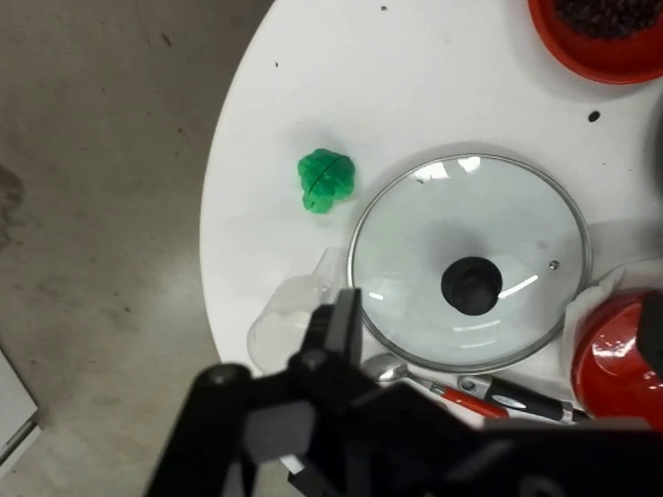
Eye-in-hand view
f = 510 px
In the image, which direction should the handle at x=459, y=397 be nudged to increase its distance from the green vegetable at x=327, y=170, right or left? Format: JSON Answer: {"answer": "right"}
In a Cartesian frame with y pointing up over the image, would subtracting the y of the green vegetable at x=327, y=170 from the y of the handle at x=459, y=397 give a positive or negative number? Format: JSON Answer: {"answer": "negative"}
Trading the positions of the handle at x=459, y=397 and the green vegetable at x=327, y=170, which of them, the green vegetable at x=327, y=170 or the handle at x=459, y=397, moves to the right? Format: JSON Answer: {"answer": "the green vegetable"}
